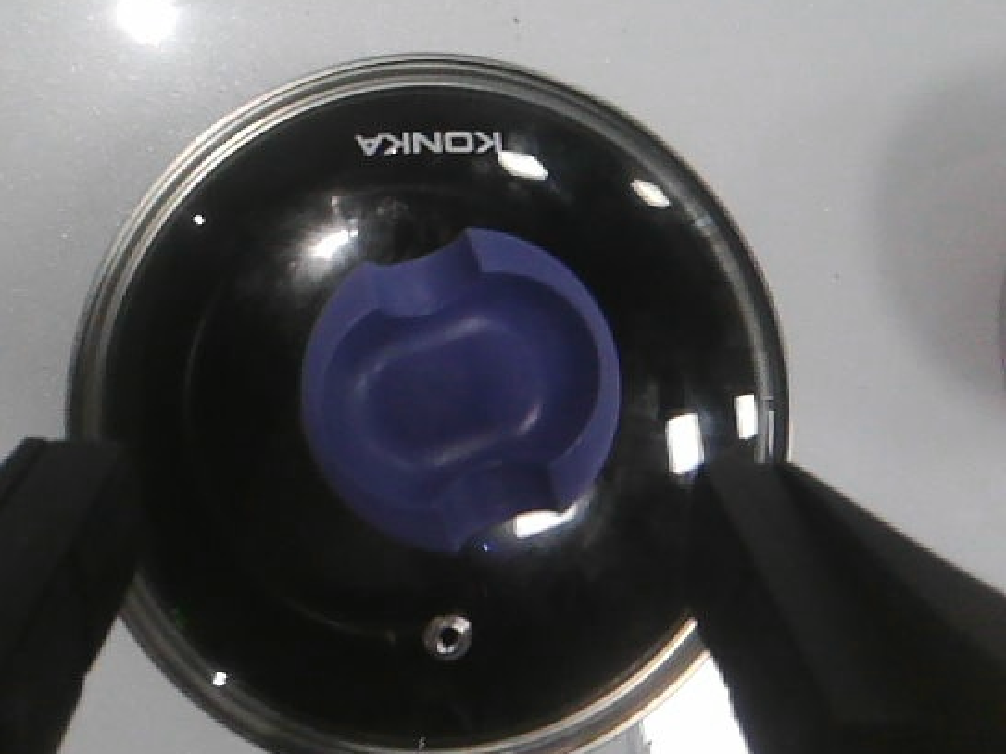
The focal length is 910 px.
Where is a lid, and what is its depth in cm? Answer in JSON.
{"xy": [427, 289], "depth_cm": 17.5}
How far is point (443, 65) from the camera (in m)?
0.231
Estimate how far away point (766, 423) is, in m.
0.219
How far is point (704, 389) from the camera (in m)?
0.218
